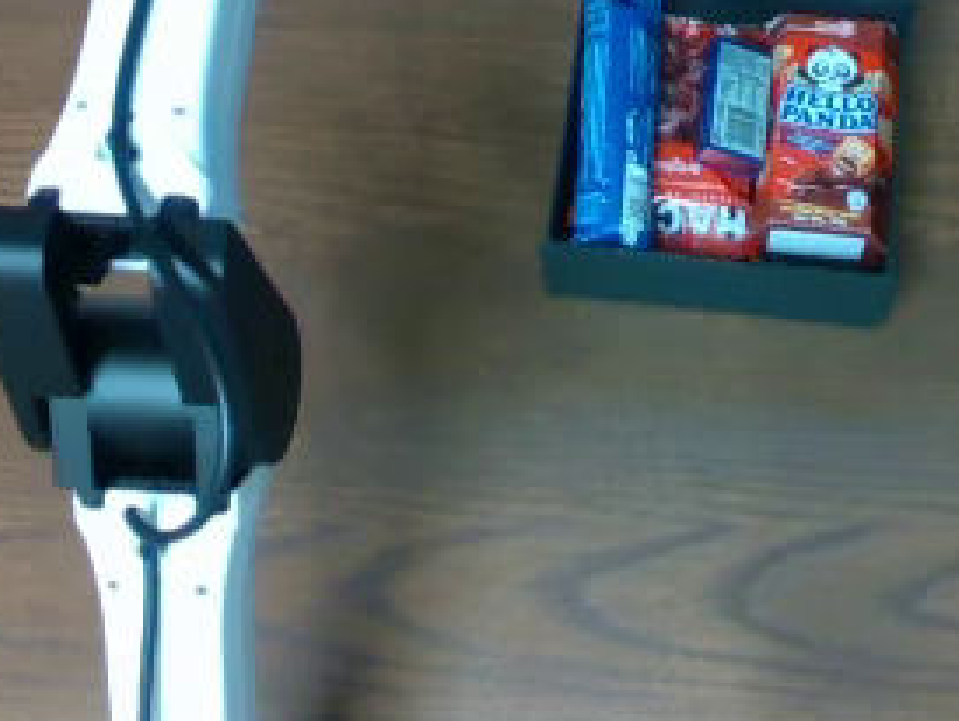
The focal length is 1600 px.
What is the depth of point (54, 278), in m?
0.60
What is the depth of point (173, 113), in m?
0.57
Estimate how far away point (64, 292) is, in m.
0.61
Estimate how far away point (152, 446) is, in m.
0.61
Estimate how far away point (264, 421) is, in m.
0.60
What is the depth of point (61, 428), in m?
0.60
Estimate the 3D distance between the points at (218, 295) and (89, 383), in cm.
7.8
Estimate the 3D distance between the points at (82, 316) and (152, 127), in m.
0.09
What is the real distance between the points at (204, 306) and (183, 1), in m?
0.12
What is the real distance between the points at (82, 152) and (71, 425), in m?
0.11
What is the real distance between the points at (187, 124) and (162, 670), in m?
0.22
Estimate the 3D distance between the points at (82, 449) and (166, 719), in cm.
11.9
